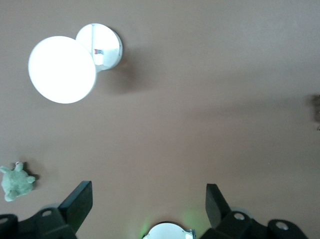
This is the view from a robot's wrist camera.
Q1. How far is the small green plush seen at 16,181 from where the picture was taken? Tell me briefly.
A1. 630 millimeters from the camera.

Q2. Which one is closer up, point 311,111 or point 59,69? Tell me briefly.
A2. Should be point 59,69.

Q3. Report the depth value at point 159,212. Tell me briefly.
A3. Roughly 695 millimeters from the viewpoint.

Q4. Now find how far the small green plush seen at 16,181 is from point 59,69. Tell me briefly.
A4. Around 503 millimeters, point to point.

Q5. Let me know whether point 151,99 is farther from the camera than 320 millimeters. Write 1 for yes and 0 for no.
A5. 1

